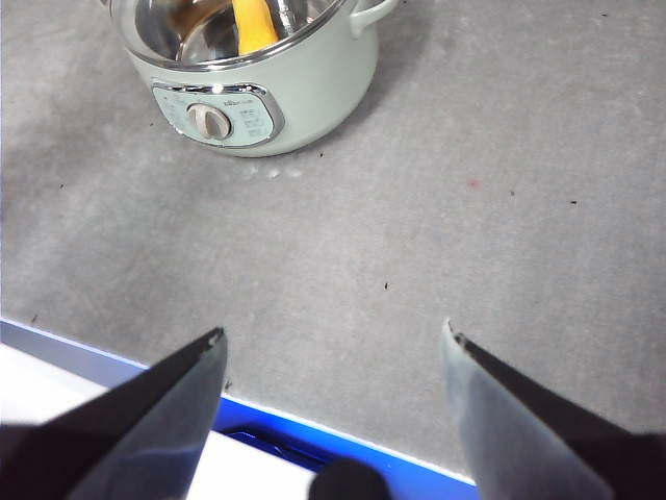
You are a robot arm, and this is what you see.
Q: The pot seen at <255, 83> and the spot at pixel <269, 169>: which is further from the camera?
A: the spot at pixel <269, 169>
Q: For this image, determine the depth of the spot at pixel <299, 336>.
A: 409 mm
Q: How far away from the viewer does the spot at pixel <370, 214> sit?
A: 451 mm
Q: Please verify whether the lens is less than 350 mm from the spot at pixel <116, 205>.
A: nope
